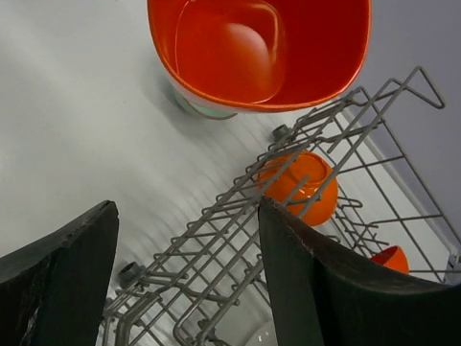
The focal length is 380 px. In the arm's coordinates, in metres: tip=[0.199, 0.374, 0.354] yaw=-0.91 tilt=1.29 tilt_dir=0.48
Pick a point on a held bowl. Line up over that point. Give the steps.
Held bowl: pixel (263, 10)
Going straight down, the gripper lands at: (45, 268)
Error right in the picture ≈ 0.071 m
Error up in the picture ≈ 0.148 m
Picture right, in the arm's axes = (cos(yaw), sin(yaw)) = (cos(-0.91), sin(-0.91)) = (0.614, -0.790)
Picture up, in the arm's axes = (-sin(yaw), cos(yaw)) = (0.790, 0.614)
Move = error right × picture right + error up × picture up = 0.071 × (0.614, -0.790) + 0.148 × (0.790, 0.614) = (0.161, 0.035) m
Target = tip + move = (0.199, 0.374) + (0.161, 0.035) = (0.360, 0.409) m
Length of the move = √(0.161² + 0.035²) = 0.165 m
Already lined up (within 0.02 m)? 0.165 ≥ 0.02, so no
